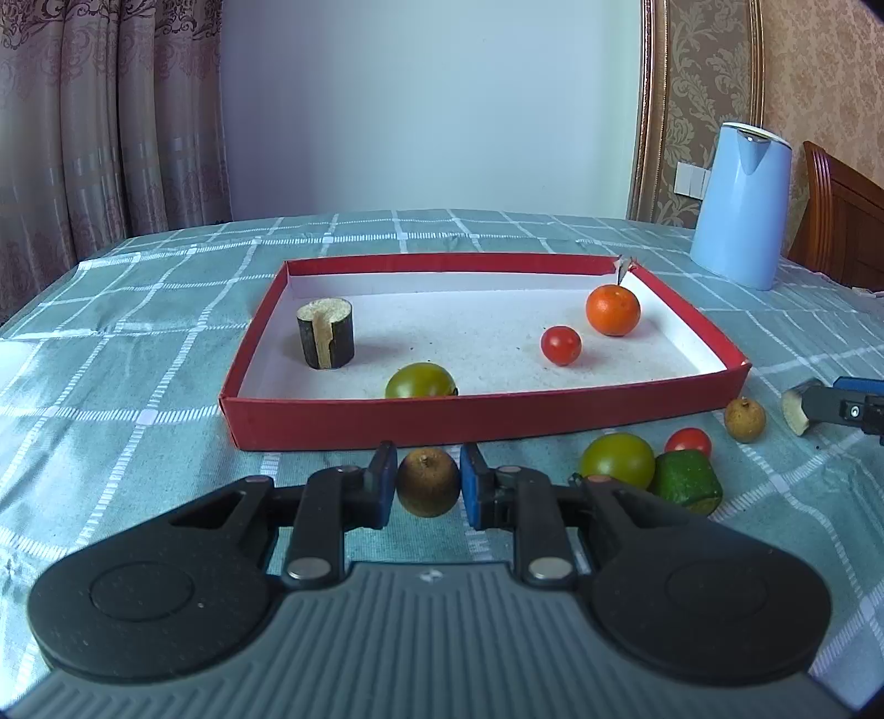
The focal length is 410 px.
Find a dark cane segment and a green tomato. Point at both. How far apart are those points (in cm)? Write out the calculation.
Dark cane segment: at (326, 333), depth ≈ 23.5 cm
Green tomato: at (421, 381), depth ≈ 19.4 cm
Difference across the image ≈ 6.1 cm
Depth difference = 23.5 − 19.4 = 4.1 cm
Distance = √(difference across the image² + depth difference²) = √(6.1² + 4.1²) = 7.3 cm
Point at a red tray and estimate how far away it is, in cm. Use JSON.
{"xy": [487, 415], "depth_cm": 18.9}
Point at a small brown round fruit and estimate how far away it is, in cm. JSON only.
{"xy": [428, 483], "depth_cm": 12.7}
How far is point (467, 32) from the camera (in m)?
0.87
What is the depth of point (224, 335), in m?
0.28
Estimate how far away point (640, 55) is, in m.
0.77
